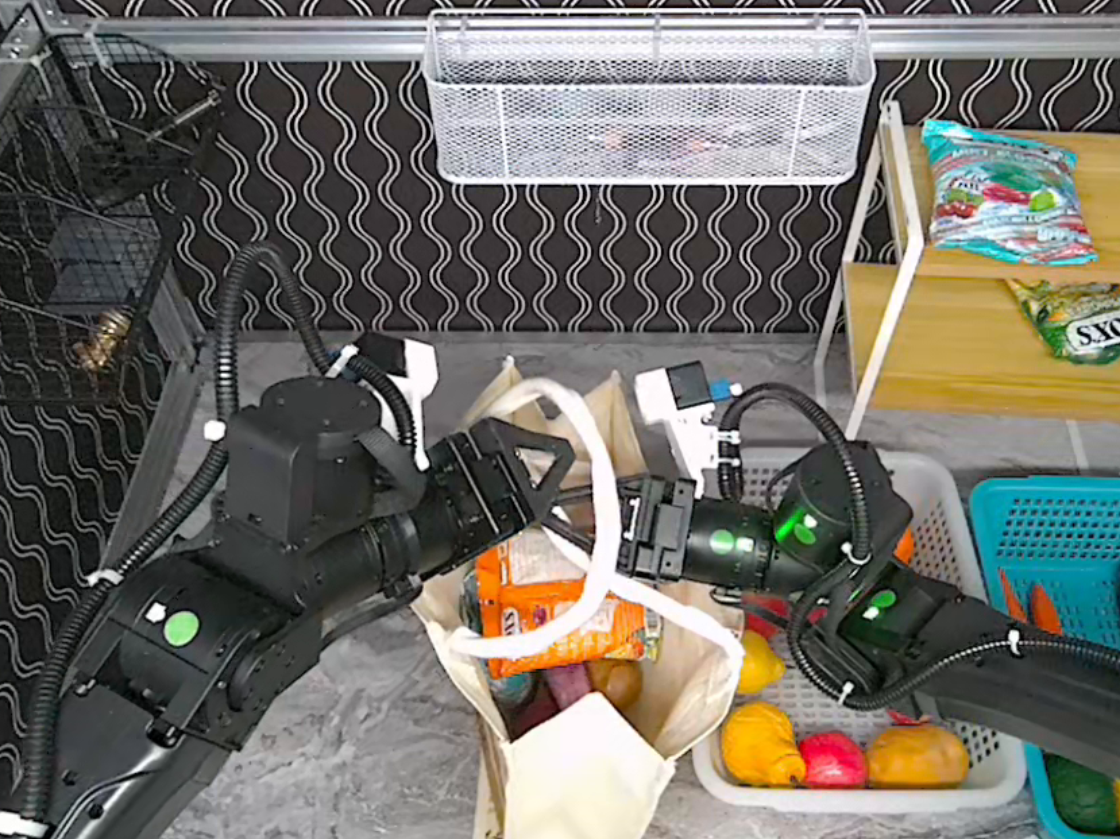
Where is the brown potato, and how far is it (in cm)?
(621, 679), 85.6 cm
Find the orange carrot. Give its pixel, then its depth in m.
(1042, 611), 0.980 m
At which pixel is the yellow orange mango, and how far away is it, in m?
(899, 756), 0.843 m
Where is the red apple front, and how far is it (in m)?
(831, 760), 0.832 m
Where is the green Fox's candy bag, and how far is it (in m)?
(1090, 323), 0.978 m
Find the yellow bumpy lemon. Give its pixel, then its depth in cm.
(760, 747), 84.5 cm
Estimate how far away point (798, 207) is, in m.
1.134
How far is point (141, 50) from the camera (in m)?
0.936
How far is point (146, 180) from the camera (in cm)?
92.5
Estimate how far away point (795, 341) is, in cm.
123.7
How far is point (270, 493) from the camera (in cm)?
45.7
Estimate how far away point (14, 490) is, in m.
0.921
